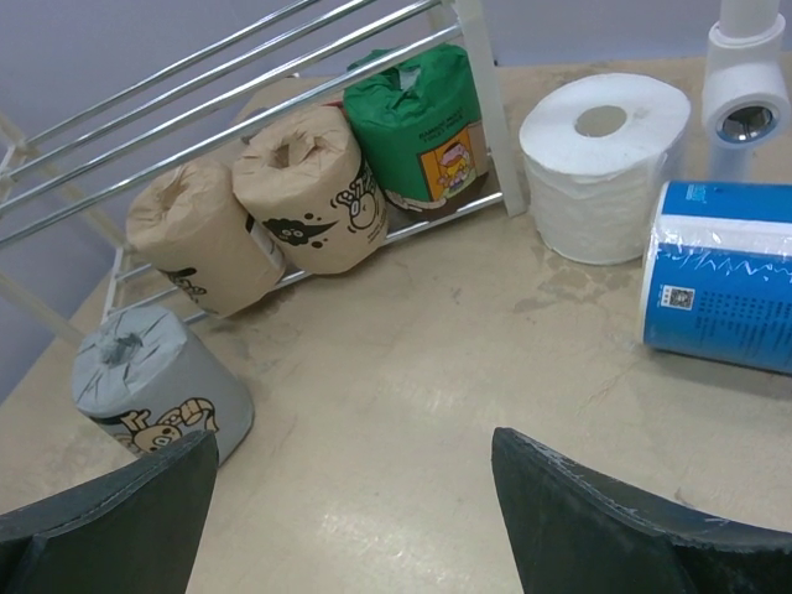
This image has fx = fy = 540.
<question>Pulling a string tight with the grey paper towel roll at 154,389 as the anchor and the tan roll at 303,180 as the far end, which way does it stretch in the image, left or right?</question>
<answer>right</answer>
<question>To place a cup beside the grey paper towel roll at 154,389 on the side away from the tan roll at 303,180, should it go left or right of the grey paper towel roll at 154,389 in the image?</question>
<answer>left</answer>
